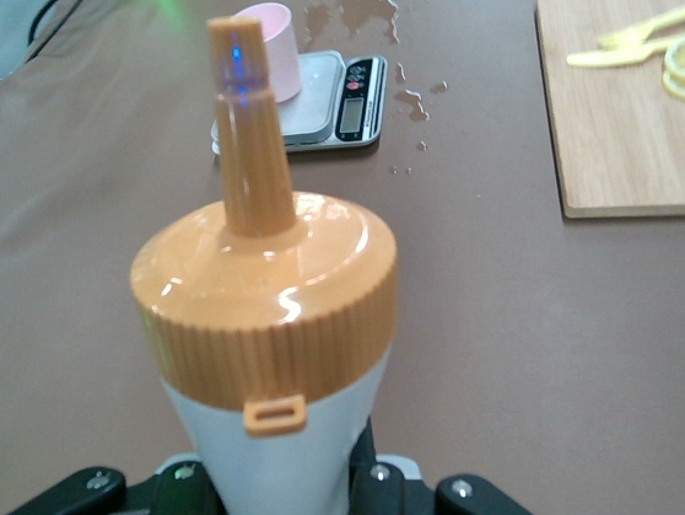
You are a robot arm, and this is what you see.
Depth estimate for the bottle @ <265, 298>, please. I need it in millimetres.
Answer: About 76 mm.
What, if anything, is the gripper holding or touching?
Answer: The gripper appears to be holding a white bottle with an orange, nozzle-shaped cap.
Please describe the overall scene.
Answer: A white bottle with a pointed orange cap stands between the dark jaws of a gripper, above a brown surface. Behind it, a pink cup rests on a digital scale, with small puddles of liquid nearby. A wooden board with yellow utensils on it is at the upper right.
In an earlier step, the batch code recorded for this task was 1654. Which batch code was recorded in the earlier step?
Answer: The recorded batch code was 1654.
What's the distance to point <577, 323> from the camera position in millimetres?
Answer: About 381 mm.
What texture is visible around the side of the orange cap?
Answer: The side of the orange cap has vertical ridges.
